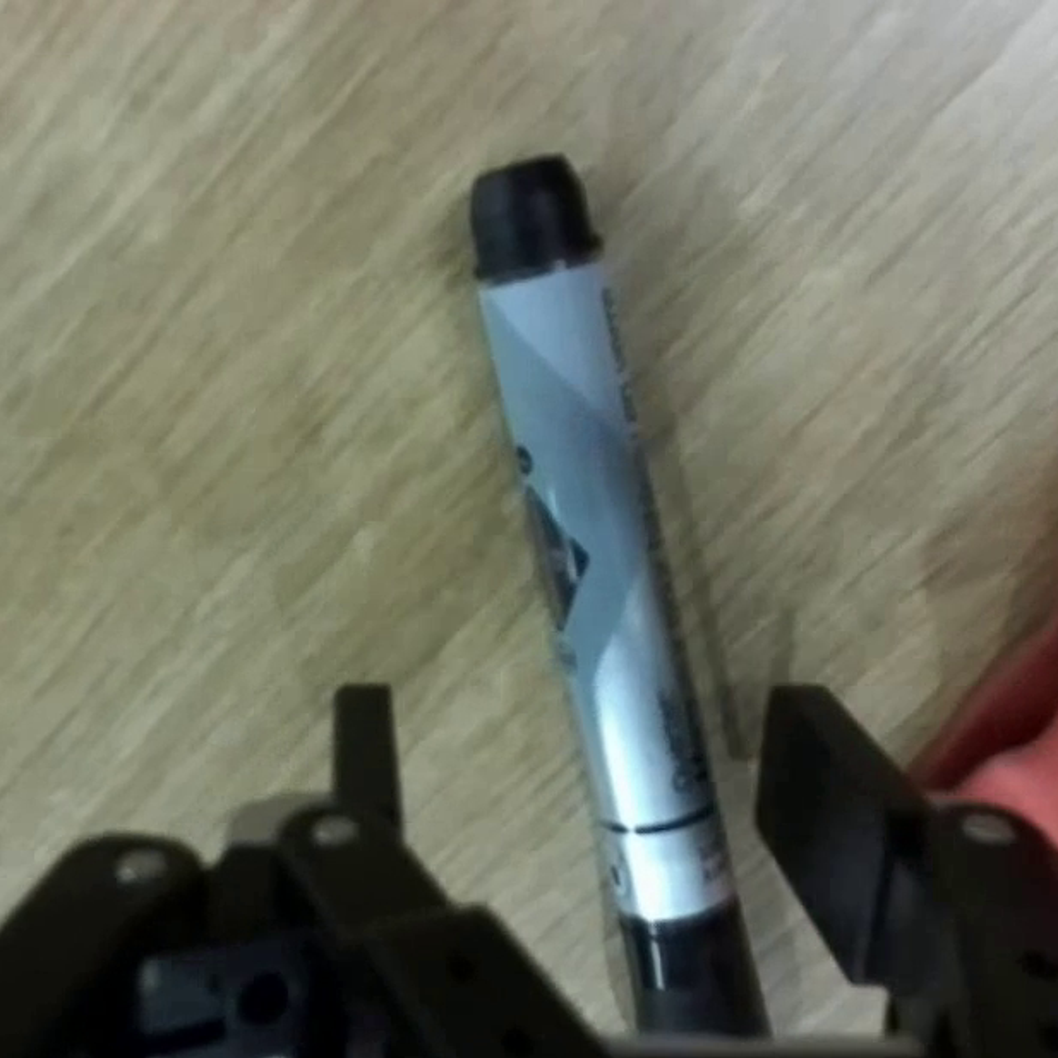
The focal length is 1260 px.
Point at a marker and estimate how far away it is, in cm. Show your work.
Location: (613, 566)
Endpoints: (556, 616), (668, 592)
Span in the image = √((668 - 556)² + (616 - 592)²) = 115 px
Actual span ≈ 1.4 cm
Distance = focal length · actual span / span in the image = 1260 · 1.4 / 115 = 15.3 cm
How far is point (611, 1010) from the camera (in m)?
0.190
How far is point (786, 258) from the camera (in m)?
0.159
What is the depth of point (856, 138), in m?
0.155
